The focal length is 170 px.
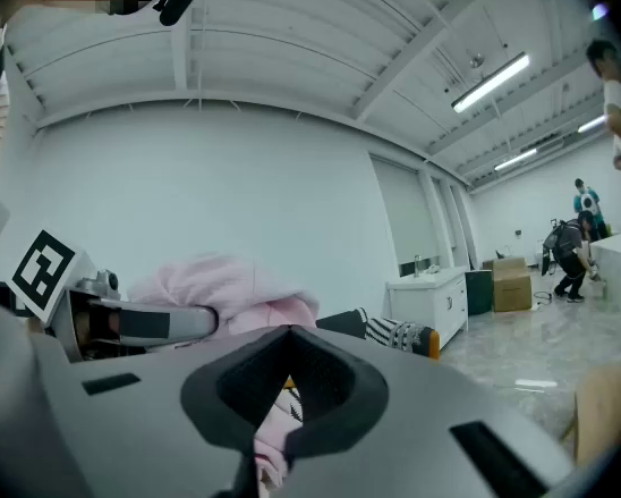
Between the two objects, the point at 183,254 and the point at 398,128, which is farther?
the point at 398,128

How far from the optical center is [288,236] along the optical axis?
1.294 m

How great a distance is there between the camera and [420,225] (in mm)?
2515

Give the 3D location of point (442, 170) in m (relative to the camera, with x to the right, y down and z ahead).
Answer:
(3.126, -1.776, 3.287)

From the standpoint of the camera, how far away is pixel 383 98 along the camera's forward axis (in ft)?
4.646

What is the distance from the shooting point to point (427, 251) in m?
2.473

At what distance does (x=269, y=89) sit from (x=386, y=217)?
73.72 inches

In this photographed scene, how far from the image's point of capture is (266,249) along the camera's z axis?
120.1cm

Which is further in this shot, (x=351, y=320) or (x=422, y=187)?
(x=422, y=187)

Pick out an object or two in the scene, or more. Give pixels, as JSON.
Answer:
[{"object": "cloth", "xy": [219, 290]}]

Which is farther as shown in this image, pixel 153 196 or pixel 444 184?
pixel 444 184

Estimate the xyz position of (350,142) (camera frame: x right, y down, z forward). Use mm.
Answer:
(525, -1325, 1910)

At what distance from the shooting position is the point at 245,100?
1.223 metres

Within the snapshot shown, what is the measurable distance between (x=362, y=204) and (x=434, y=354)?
142.3 centimetres

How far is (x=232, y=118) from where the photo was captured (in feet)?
4.188

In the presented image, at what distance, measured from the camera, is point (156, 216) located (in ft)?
2.921

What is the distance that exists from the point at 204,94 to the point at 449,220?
182.28 inches

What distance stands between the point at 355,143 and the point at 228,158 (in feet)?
5.179
